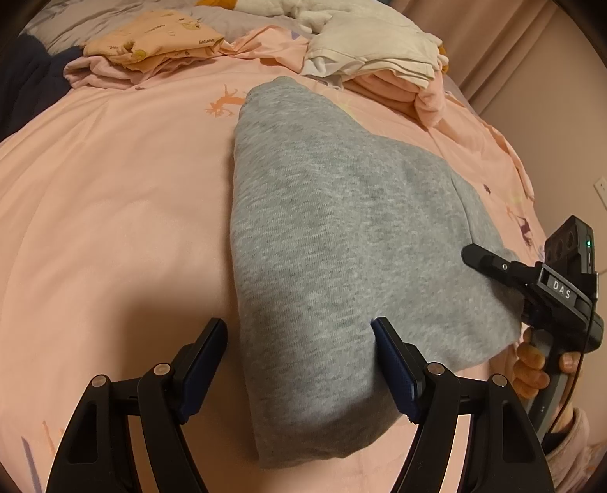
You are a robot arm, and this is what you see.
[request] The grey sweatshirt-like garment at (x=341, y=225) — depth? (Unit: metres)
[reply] Around 0.113 m
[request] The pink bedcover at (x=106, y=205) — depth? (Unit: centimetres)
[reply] Around 12.6 cm
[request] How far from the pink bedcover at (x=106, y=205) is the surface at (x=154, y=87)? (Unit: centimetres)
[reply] Around 17.9 cm
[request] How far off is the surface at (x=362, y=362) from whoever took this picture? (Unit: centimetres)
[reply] Around 9.0 cm
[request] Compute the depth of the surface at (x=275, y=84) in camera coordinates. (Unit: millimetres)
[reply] Around 157 mm
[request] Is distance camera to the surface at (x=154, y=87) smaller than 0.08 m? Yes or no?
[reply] No
